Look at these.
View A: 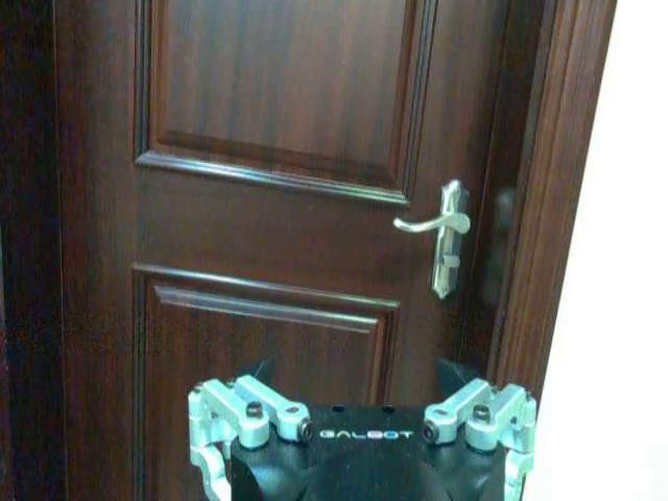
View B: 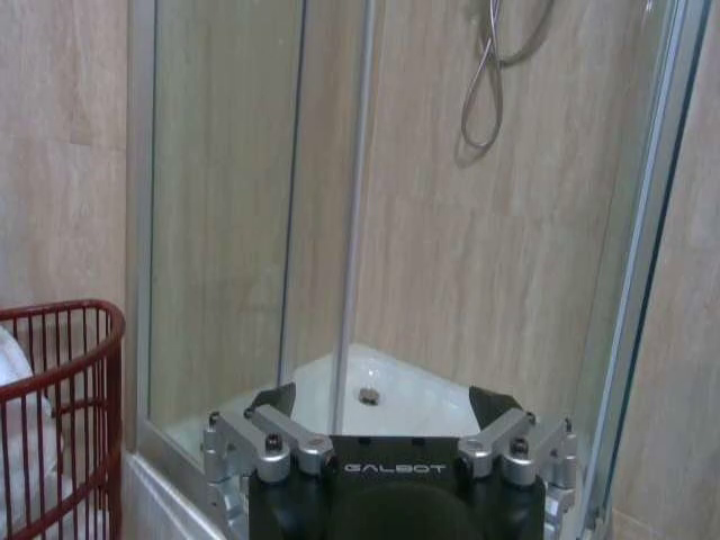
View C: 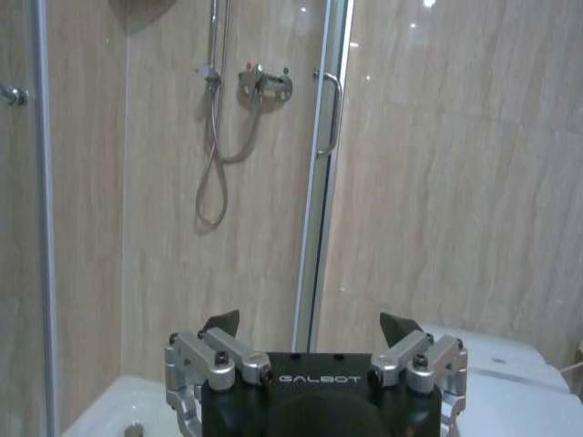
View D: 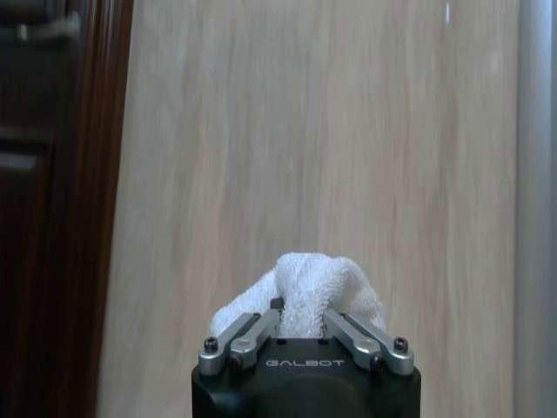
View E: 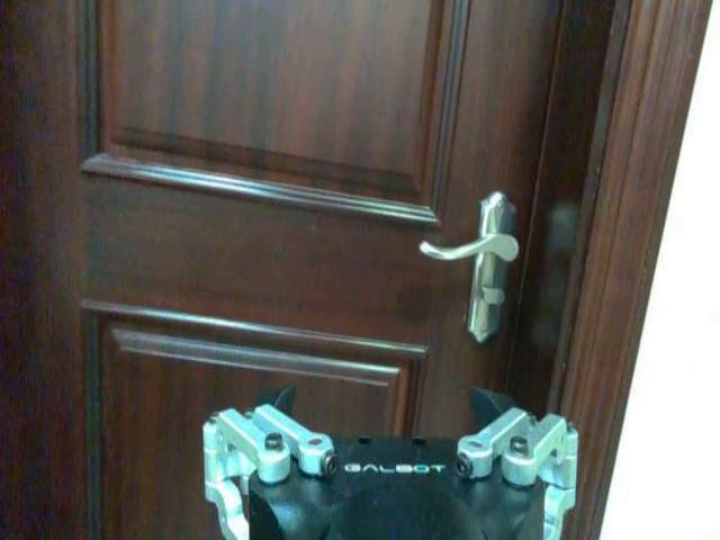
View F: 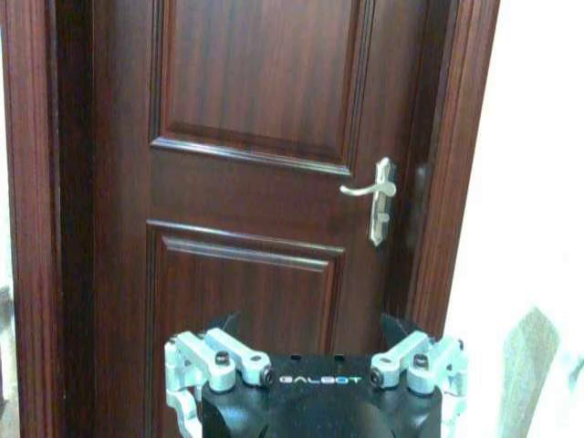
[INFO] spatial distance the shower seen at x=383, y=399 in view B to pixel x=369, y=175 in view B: 0.574 m
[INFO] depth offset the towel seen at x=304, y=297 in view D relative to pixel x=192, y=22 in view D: -0.166 m
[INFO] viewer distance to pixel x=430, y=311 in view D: 0.312 m
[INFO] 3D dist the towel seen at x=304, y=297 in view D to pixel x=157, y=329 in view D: 0.218 m
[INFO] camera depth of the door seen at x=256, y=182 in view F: 0.662 m
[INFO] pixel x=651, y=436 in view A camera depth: 0.522 m
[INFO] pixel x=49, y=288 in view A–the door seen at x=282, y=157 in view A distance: 0.407 m
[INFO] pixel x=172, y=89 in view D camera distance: 0.346 m
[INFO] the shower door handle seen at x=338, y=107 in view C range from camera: 0.771 m
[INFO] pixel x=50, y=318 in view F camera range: 0.587 m
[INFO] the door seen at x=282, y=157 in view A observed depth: 0.553 m
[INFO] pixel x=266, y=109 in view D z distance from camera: 0.338 m
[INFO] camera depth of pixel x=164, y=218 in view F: 0.671 m
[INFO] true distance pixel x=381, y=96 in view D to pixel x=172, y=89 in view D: 0.252 m
